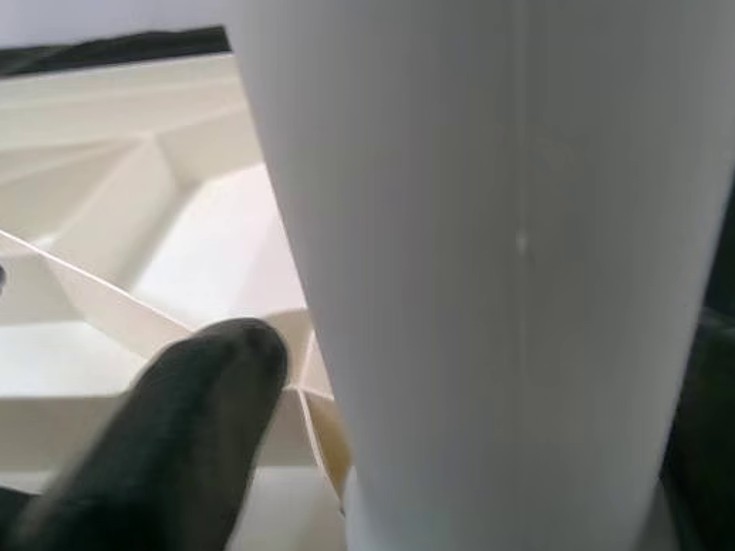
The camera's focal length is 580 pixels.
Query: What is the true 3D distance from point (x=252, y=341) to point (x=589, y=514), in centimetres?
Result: Roughly 5.0 centimetres in a straight line.
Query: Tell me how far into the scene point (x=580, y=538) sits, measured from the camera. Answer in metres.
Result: Somewhere near 0.063 metres.
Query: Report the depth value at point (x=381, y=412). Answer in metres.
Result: The depth is 0.062 metres.
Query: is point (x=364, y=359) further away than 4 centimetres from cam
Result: Yes.
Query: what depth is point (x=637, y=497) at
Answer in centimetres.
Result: Roughly 6.5 centimetres from the viewpoint.
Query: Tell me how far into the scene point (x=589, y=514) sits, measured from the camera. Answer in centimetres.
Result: Roughly 6.1 centimetres.
